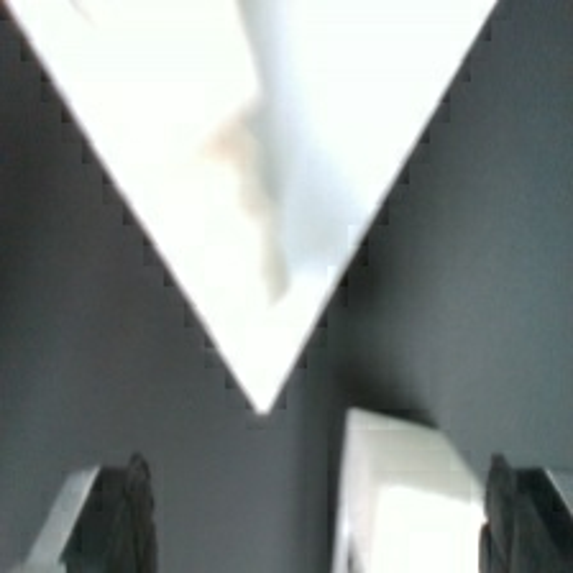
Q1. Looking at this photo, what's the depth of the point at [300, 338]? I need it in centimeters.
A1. Roughly 12 cm.

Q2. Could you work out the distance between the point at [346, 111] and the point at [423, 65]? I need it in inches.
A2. Roughly 1 in.

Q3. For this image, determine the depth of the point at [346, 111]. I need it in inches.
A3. Roughly 4 in.

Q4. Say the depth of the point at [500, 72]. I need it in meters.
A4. Roughly 0.12 m.

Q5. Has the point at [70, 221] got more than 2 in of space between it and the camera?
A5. Yes.

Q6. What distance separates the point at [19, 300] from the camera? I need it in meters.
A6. Roughly 0.11 m.

